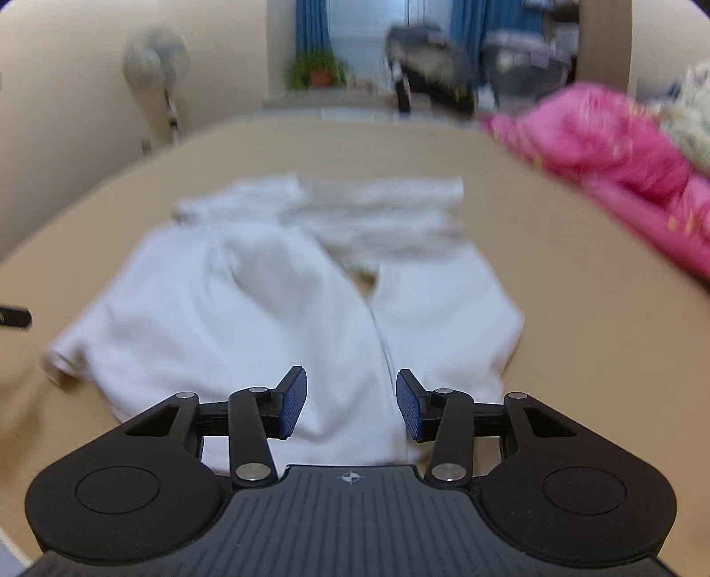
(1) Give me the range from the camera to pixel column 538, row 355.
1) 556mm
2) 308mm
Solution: 2) 308mm
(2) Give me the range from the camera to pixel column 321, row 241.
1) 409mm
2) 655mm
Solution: 1) 409mm
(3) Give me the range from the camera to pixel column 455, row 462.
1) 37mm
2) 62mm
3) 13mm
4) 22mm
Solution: 2) 62mm
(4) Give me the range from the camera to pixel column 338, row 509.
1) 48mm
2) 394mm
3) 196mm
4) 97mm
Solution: 1) 48mm
